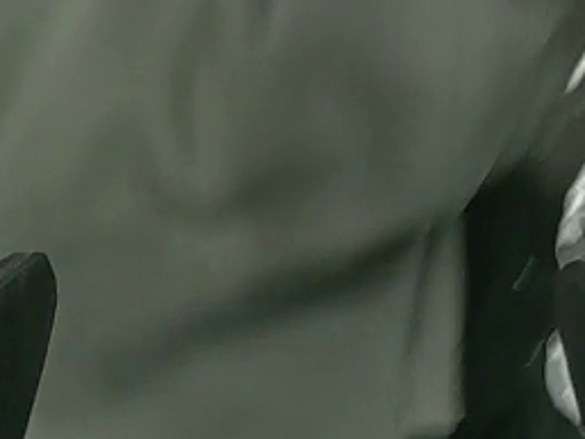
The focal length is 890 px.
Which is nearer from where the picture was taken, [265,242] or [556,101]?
[265,242]

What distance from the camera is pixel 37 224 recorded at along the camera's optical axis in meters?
0.238

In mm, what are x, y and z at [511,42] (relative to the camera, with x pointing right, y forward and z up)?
(62, 247, 50)

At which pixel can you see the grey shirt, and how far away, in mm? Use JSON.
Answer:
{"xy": [176, 208], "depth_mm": 237}

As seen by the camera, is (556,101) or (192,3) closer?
(192,3)

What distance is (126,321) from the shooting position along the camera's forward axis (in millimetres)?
234

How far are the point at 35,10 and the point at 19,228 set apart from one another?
0.204 feet

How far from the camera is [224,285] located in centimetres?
23.4

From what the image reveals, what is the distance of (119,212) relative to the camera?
0.237m

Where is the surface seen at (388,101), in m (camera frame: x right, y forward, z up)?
(0.026, 0.240, 0.032)

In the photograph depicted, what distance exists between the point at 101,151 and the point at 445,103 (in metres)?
0.094

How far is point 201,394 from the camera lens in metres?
0.230

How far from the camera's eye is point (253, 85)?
24.1 centimetres

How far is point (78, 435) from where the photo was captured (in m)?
0.233

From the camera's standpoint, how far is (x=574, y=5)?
11.59 inches

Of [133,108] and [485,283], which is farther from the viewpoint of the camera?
[485,283]

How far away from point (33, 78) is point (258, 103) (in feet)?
0.203

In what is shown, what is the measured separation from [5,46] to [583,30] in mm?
184
